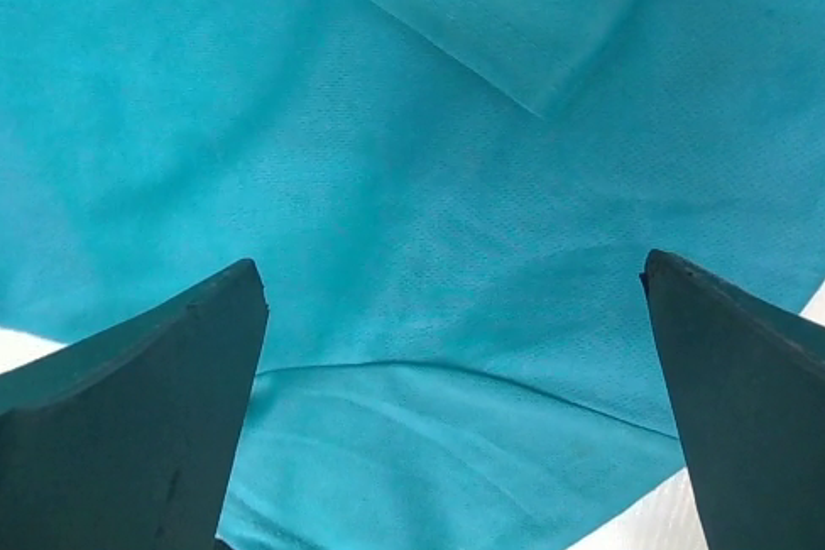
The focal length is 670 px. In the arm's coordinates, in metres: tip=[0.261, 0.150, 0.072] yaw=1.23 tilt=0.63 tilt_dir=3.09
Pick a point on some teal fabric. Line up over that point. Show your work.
Teal fabric: pixel (213, 0)
Where the gripper would land: (493, 196)
Offset right in the image ≈ -0.088 m
Offset up in the image ≈ 0.059 m
Image right, in the arm's axes = (cos(yaw), sin(yaw)) = (cos(1.23), sin(1.23)) = (0.334, 0.942)
Image up, in the arm's axes = (-sin(yaw), cos(yaw)) = (-0.942, 0.334)
Move = offset right * image right + offset up * image up = -0.088 * (0.334, 0.942) + 0.059 * (-0.942, 0.334) = (-0.085, -0.063) m
New position = tip + move = (0.261, 0.150) + (-0.085, -0.063) = (0.176, 0.087) m
Distance to move = sqrt((-0.085)^2 + (-0.063)^2) = 0.106 m
Lined up already (within 0.02 m)? 0.106 >= 0.02, so no
